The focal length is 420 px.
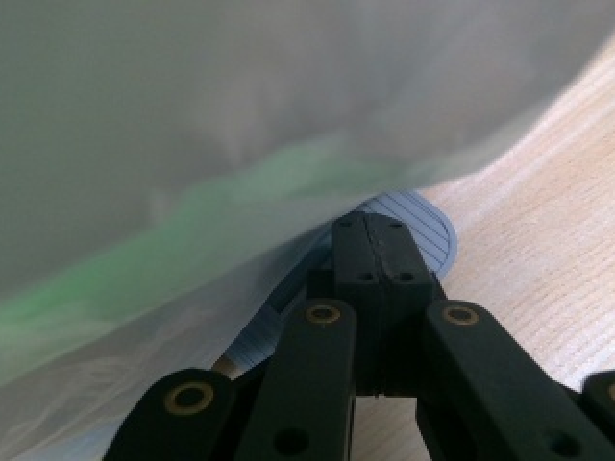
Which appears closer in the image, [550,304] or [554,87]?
[550,304]

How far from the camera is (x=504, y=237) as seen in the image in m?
0.124

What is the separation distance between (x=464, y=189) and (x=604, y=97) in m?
0.063

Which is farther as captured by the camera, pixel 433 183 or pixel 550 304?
pixel 433 183

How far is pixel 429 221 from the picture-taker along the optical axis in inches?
4.59

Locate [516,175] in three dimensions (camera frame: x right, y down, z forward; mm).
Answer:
(68, -18, 132)

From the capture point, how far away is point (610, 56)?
0.476 ft

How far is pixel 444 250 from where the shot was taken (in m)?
0.115

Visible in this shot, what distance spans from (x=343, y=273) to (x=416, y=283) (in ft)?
0.045

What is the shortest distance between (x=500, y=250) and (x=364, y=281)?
0.067 m

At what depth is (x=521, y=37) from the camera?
0.146 meters

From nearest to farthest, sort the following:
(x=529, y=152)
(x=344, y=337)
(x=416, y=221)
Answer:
1. (x=344, y=337)
2. (x=416, y=221)
3. (x=529, y=152)

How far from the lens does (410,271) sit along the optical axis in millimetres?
79

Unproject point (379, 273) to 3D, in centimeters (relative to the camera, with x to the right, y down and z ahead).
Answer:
(1.4, 0.8, 7.8)

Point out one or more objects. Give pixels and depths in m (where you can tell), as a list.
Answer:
- hanging bag [214,145]
- ribbed grey pedal [435,235]: 0.115 m

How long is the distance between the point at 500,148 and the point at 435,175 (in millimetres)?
25

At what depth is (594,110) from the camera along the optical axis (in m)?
0.137

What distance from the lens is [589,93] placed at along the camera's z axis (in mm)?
140
